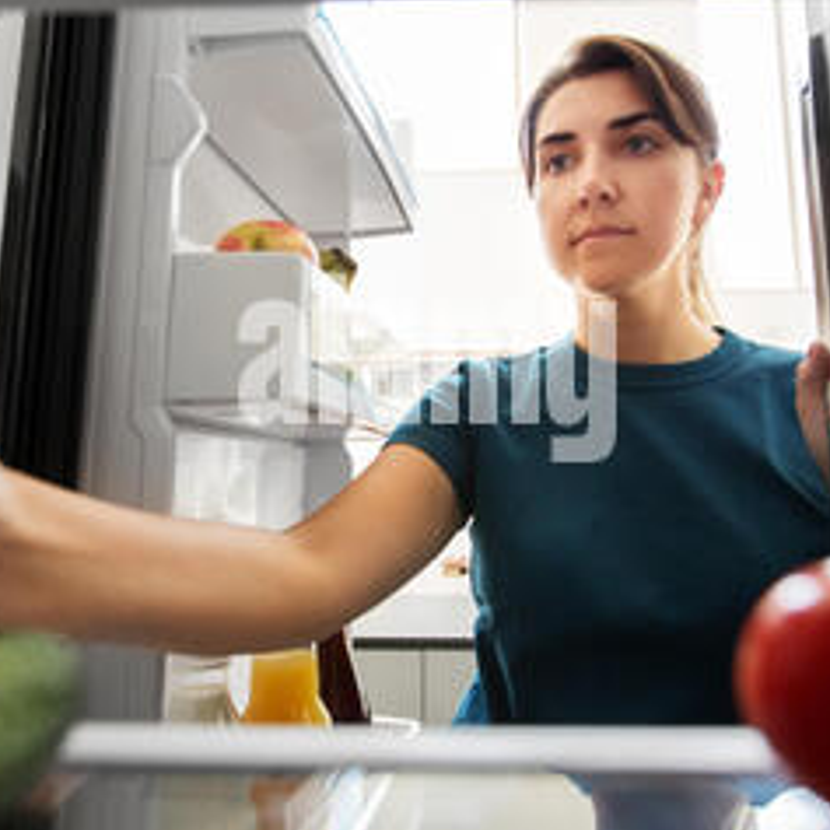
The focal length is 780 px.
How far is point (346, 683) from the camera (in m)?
1.20
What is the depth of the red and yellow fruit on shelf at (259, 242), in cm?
85.2
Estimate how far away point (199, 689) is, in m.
0.82
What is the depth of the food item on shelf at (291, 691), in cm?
95.5
